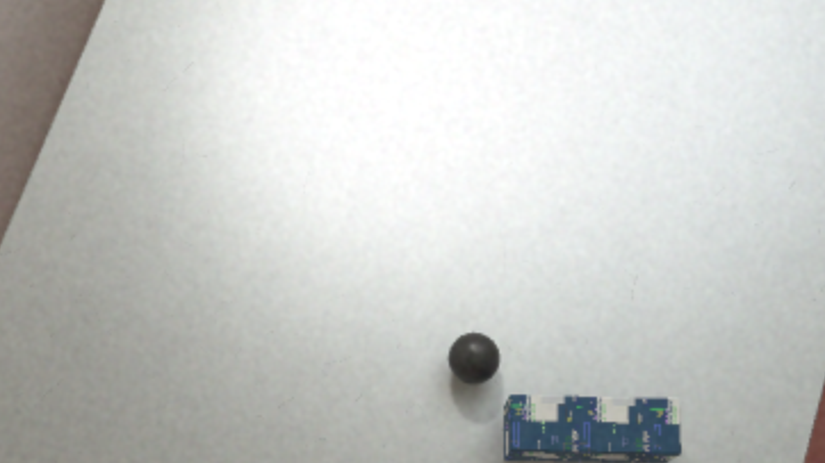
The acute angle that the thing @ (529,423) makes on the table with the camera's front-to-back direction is 88°.
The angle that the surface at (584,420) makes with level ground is 0°.
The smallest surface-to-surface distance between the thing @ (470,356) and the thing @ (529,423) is 2 cm.
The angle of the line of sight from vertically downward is 16°.
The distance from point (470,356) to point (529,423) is 7 cm.
